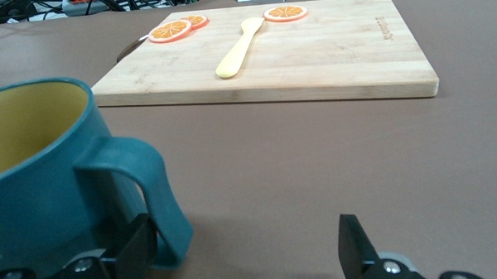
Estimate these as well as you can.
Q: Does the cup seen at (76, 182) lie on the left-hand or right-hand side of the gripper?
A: Easy: left.
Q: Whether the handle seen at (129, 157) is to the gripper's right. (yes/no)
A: No
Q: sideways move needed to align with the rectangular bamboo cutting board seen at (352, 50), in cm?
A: Probably 9.6 cm to the right.
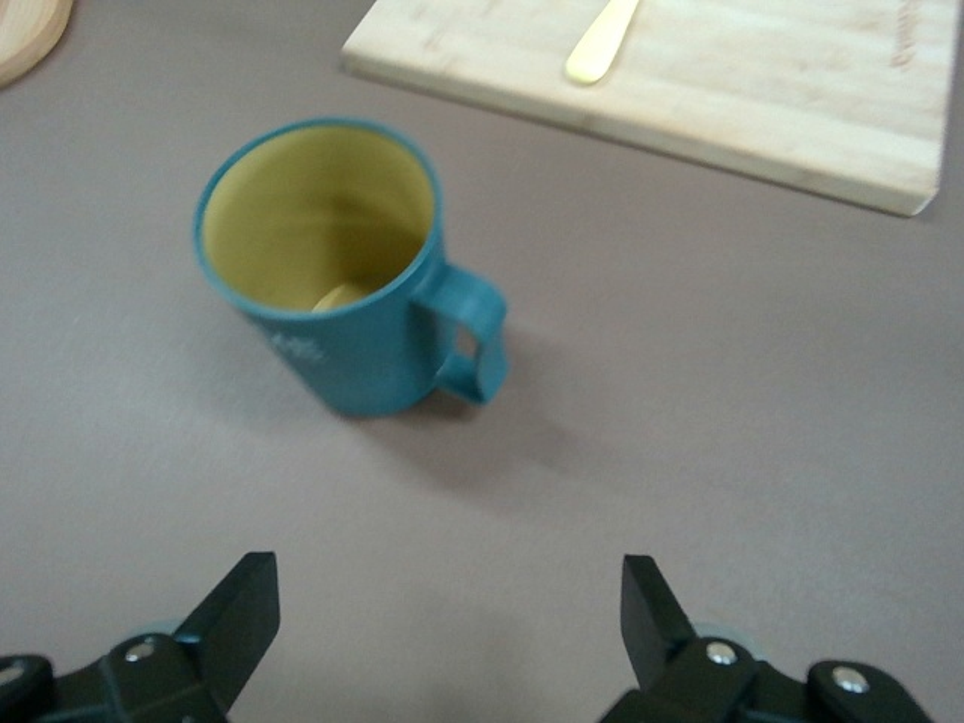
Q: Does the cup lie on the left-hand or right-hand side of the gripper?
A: Easy: left.
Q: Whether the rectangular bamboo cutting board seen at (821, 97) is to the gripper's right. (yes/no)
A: Yes
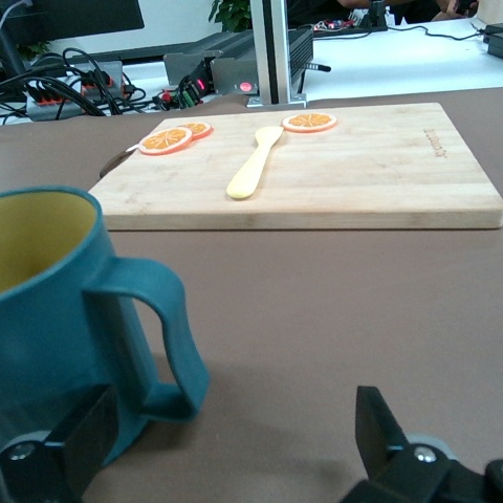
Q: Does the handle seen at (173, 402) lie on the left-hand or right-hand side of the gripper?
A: Easy: left.
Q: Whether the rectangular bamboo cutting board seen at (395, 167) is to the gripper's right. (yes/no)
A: Yes
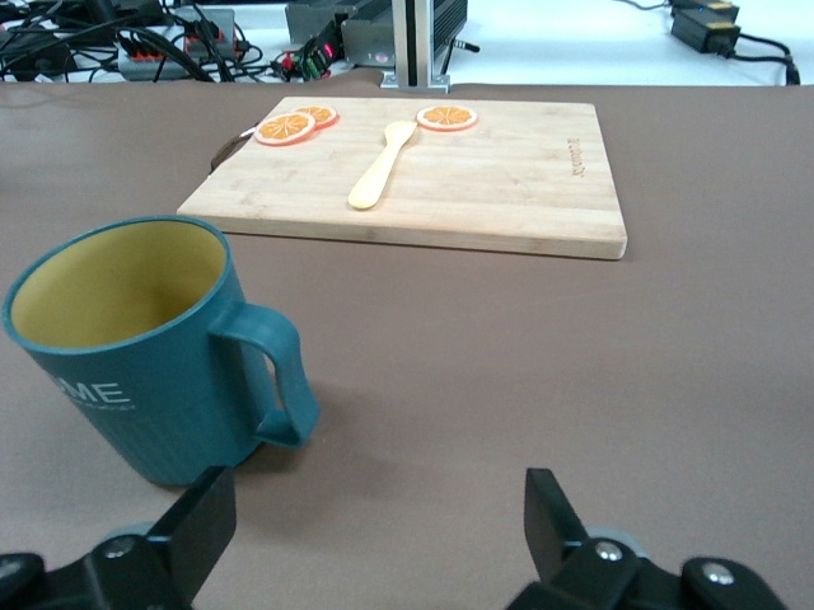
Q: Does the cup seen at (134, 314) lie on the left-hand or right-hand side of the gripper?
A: Easy: left.
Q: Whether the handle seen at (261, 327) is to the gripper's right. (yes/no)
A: No
